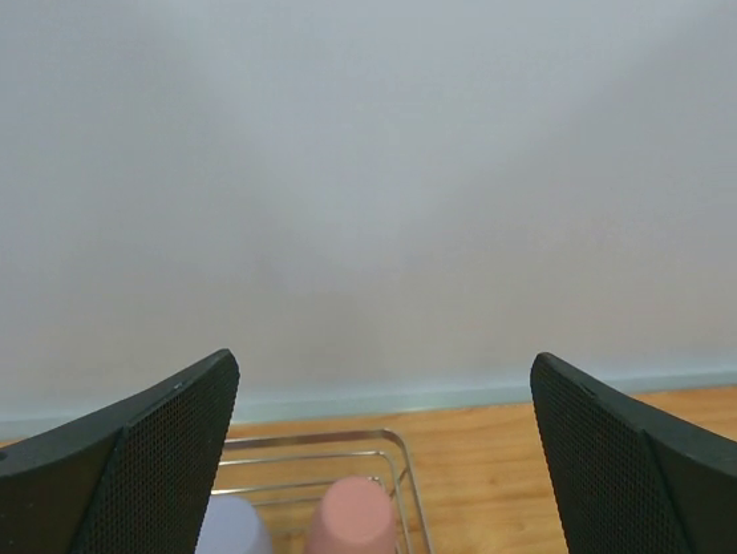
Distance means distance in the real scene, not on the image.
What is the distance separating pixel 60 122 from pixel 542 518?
1.792ft

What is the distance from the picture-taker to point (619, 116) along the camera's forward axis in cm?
43.6

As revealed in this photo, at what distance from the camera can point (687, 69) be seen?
0.418 m

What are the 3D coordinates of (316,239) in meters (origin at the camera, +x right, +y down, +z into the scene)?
(-0.046, -0.033, 0.471)

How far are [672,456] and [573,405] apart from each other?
0.040 m

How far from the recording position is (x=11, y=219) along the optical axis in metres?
0.420

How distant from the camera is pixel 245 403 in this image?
1.940ft

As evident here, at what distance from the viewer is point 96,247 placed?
17.58 inches

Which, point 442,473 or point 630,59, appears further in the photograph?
point 442,473

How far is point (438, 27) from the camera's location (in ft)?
1.225

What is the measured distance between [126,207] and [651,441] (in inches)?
16.86

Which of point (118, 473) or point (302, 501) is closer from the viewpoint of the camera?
point (118, 473)

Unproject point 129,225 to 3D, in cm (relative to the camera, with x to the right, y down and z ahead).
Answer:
(-19.8, -4.3, 43.7)

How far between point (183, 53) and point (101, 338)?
0.291 m

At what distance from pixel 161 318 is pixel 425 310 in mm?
263

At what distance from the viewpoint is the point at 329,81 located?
0.387 m

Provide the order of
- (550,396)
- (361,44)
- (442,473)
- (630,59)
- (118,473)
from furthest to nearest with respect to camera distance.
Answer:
(442,473), (630,59), (361,44), (550,396), (118,473)

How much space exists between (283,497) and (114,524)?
18.09 inches

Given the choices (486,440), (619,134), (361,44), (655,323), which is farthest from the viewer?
(655,323)

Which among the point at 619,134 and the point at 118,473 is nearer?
the point at 118,473

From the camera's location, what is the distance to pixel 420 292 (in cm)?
52.8

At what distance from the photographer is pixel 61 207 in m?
0.420

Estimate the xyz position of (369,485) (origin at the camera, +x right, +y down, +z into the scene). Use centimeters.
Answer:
(0.1, 15.5, 38.0)
